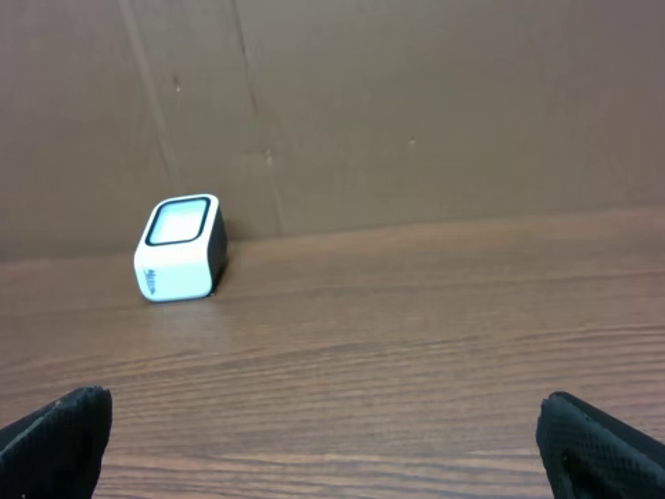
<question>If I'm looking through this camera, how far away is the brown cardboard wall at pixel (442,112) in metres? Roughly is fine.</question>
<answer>approx. 0.56 metres</answer>
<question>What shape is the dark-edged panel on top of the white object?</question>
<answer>a rounded square</answer>
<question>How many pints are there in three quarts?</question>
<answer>six pints</answer>
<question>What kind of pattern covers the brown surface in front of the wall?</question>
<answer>woodgrain</answer>
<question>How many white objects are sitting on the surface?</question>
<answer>just one</answer>
